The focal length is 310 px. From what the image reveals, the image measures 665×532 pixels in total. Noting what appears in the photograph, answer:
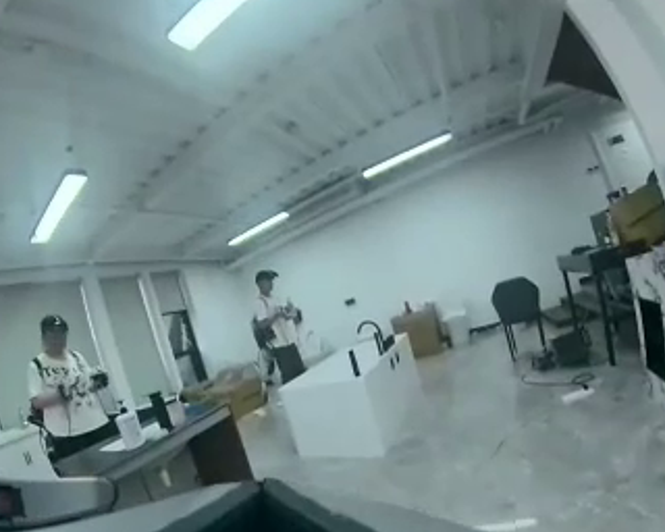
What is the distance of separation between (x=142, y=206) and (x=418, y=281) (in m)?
3.81

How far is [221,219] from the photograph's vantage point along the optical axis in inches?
171.16

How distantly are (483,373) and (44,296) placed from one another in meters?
5.00

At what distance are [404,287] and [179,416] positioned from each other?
13.440ft

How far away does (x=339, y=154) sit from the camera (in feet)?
12.44

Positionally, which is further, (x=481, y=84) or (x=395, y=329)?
(x=395, y=329)

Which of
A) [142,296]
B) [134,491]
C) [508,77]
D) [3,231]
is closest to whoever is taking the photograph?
[134,491]

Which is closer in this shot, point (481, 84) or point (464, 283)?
point (481, 84)

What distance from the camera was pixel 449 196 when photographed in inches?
180.83

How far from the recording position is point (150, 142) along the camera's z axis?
2332 mm

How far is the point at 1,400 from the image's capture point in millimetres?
1915

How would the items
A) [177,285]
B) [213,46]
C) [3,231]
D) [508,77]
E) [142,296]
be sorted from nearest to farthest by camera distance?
[213,46], [3,231], [508,77], [142,296], [177,285]

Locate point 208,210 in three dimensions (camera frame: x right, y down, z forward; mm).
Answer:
(-1624, -785, 4018)

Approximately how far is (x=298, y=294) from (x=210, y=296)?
150.2 centimetres

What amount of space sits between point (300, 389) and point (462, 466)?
1.14m

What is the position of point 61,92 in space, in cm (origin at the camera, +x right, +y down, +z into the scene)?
(-158.4, -119.3, 143.0)

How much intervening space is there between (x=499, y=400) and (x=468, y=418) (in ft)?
1.09

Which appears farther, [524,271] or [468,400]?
[524,271]

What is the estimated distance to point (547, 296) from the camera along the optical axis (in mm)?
4137

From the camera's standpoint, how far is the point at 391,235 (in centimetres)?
487.7

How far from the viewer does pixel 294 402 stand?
6.793 feet

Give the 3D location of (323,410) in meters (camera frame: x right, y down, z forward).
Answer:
(-0.037, 0.970, 1.979)

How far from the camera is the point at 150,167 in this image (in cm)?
261.8
